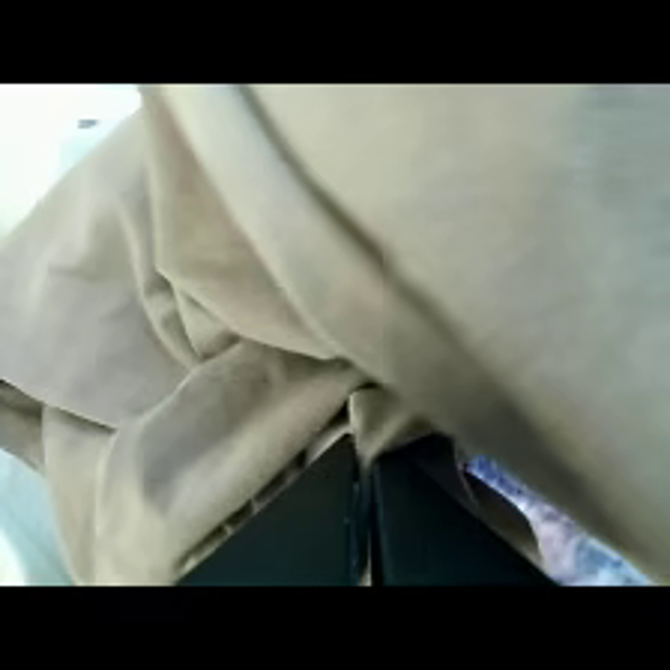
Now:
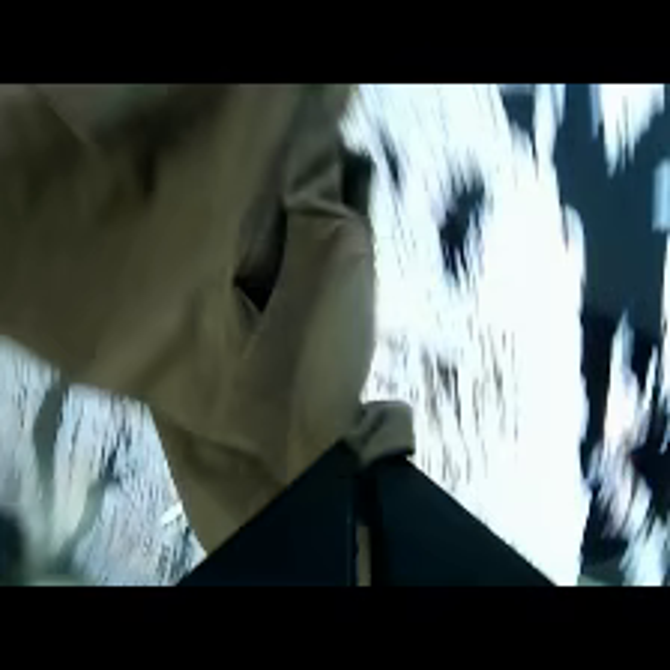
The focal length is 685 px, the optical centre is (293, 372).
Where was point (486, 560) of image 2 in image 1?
on the gripper
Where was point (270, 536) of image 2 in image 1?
on the gripper
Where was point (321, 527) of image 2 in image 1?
on the gripper
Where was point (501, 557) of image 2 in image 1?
on the gripper
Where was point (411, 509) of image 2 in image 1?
on the gripper
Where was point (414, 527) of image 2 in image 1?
on the gripper
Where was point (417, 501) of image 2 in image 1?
on the gripper
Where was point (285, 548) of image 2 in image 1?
on the gripper
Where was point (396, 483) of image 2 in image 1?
on the gripper
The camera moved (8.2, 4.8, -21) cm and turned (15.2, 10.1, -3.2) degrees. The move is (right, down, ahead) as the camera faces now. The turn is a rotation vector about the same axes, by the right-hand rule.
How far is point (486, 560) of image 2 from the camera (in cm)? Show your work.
Match in image 1: it moves with the camera, so can't triangulate
Depth ≈ 10.4 cm
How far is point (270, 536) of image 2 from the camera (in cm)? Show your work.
Match in image 1: it moves with the camera, so can't triangulate
Depth ≈ 11.0 cm
